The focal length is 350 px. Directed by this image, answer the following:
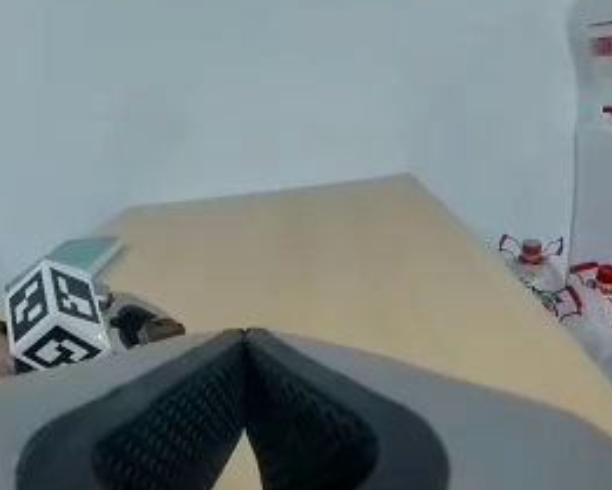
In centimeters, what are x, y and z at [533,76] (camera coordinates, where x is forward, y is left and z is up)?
(100.0, -76.8, 50.3)

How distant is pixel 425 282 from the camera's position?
57.4 centimetres

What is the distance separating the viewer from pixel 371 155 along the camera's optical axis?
1.120m

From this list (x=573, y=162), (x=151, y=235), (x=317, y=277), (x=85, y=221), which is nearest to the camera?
(x=317, y=277)

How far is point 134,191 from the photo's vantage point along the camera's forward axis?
1.198m

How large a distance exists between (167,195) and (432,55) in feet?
3.332

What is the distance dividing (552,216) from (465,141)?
1.488 ft

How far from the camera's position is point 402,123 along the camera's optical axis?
1074 millimetres

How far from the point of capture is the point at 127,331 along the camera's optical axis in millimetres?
380

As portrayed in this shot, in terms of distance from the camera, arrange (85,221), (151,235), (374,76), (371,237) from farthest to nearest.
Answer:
(85,221) → (374,76) → (151,235) → (371,237)

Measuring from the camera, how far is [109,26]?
0.940 metres

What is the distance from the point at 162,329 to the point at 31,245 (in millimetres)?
1397

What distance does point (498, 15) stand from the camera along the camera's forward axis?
0.923 meters

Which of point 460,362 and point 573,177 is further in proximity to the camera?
point 573,177

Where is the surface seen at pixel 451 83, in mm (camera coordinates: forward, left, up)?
(1018, -475, 484)

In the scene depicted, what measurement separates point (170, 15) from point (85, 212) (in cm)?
84.0

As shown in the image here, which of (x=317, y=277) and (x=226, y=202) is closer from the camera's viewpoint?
(x=317, y=277)

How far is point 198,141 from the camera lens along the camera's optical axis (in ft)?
3.648

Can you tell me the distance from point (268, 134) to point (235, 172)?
172mm

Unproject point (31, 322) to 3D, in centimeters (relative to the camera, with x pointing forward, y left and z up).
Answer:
(25.4, 22.7, -7.9)

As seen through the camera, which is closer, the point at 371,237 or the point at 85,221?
the point at 371,237

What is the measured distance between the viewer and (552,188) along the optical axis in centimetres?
115.4

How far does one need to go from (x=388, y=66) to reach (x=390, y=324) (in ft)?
2.736
